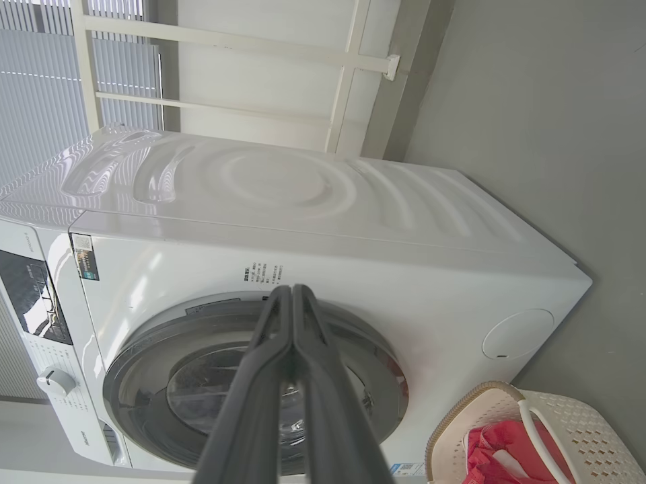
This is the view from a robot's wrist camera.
The camera is separated from the spot at pixel (147, 68) by 1122 mm.
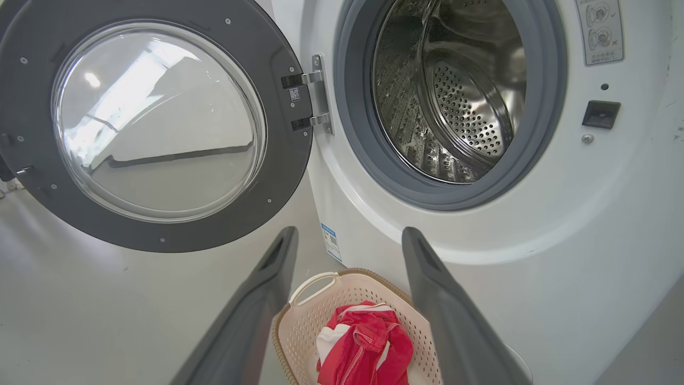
The camera is separated from the spot at pixel (369, 183) by 511 mm.
